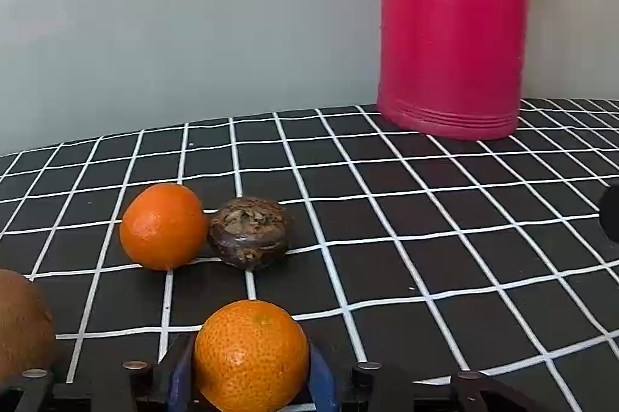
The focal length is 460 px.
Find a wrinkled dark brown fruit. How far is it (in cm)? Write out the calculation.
Location: (250, 229)
Opposite edges: (209, 227), (289, 239)
Apparent size = sqrt((289 - 209)^2 + (239 - 227)^2) = 81 px
True size ≈ 3.9 cm
Distance = focal length * true size / apparent size = 460 * 3.9 / 81 = 22.1 cm
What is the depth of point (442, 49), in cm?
31.8
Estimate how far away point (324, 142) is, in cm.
34.8
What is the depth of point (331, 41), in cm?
40.7
